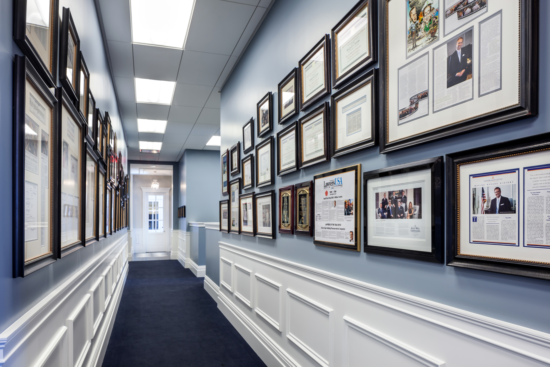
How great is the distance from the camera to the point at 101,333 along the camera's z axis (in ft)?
9.35

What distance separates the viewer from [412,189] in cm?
134

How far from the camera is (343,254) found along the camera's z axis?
1.79 meters

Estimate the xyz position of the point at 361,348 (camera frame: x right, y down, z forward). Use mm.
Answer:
(407, 776, 1638)

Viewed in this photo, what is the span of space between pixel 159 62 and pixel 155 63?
2.1 inches

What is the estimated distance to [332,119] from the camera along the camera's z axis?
1.88 metres

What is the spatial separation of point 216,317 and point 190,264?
160 inches

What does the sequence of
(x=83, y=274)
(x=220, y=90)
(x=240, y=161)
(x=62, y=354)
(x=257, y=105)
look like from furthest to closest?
(x=220, y=90), (x=240, y=161), (x=257, y=105), (x=83, y=274), (x=62, y=354)

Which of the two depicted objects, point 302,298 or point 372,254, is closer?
point 372,254

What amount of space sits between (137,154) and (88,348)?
7343 millimetres

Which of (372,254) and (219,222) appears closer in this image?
(372,254)

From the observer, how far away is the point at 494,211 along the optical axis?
3.37 ft

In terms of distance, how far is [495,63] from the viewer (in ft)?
3.39

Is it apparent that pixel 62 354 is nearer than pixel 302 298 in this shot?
Yes

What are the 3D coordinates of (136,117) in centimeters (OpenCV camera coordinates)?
(-228, -108, 570)

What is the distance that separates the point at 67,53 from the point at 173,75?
8.52 feet

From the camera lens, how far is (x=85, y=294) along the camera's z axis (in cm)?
218

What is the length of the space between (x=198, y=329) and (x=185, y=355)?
0.69 meters

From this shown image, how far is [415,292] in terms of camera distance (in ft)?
4.33

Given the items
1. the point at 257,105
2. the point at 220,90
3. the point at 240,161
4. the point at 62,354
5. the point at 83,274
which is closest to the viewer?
the point at 62,354

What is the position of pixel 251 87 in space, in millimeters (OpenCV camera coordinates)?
(-226, -917, 3336)

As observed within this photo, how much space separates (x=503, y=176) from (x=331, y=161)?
0.99 m

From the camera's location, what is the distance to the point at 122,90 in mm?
4535
